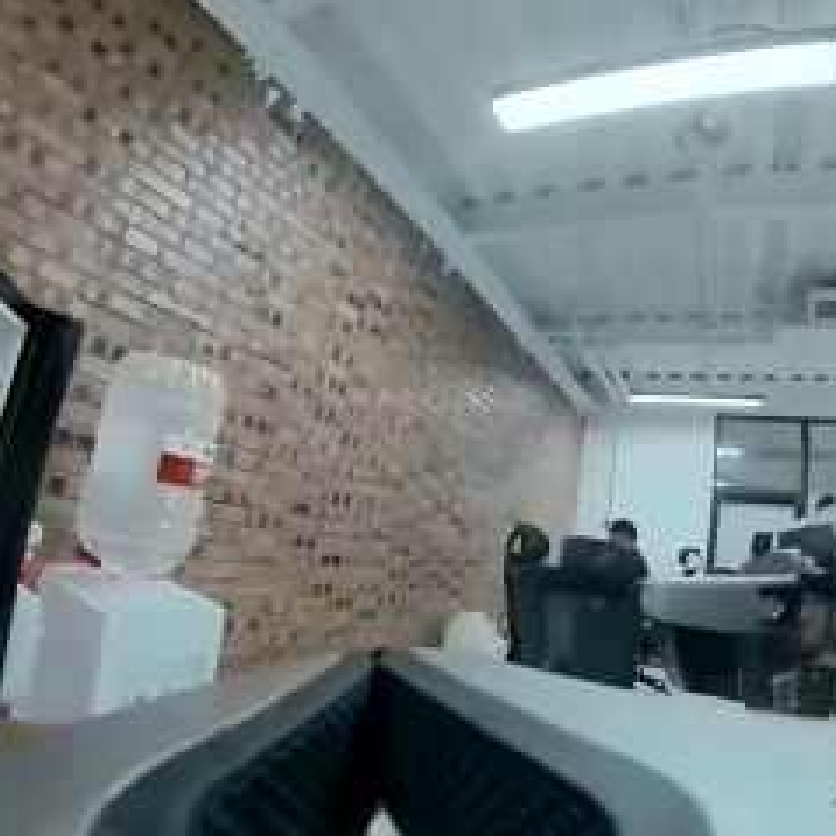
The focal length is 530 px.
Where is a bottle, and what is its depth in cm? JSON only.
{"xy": [148, 477], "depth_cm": 97.0}
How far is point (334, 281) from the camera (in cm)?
207.9
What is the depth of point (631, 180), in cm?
254.2
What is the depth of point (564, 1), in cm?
166.4
